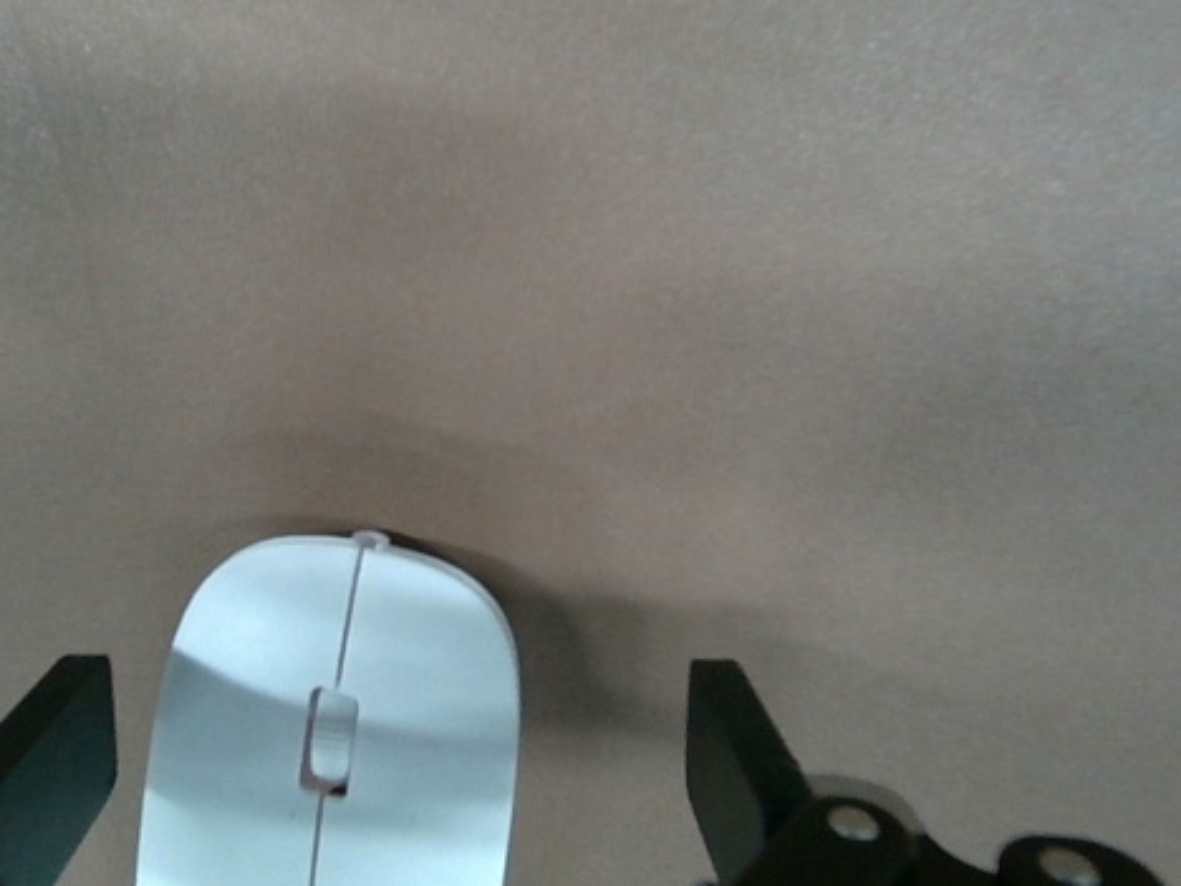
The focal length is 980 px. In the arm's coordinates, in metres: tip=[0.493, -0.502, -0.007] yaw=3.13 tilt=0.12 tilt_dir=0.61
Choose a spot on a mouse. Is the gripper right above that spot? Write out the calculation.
Mouse: pixel (334, 750)
Where the gripper would land: (400, 716)
Error right in the image ~ -0.006 m
Error up in the image ~ 0.008 m, after correcting for the viewing angle (in raw pixels, the point is below the landing spot)
Image right, in the arm's axes = (cos(yaw), sin(yaw)) = (cos(3.13), sin(3.13)) = (-1.000, 0.012)
Image up, in the arm's axes = (-sin(yaw), cos(yaw)) = (-0.012, -1.000)
Move = error right * image right + error up * image up = -0.006 * (-1.000, 0.012) + 0.008 * (-0.012, -1.000) = (0.006, -0.008) m
Target = tip + move = (0.493, -0.502) + (0.006, -0.008) = (0.499, -0.510) m
Distance to move = sqrt(0.006**2 + (-0.008)**2) = 0.010 m
Lined up (within 0.02 m)? 0.010 < 0.02, so yes
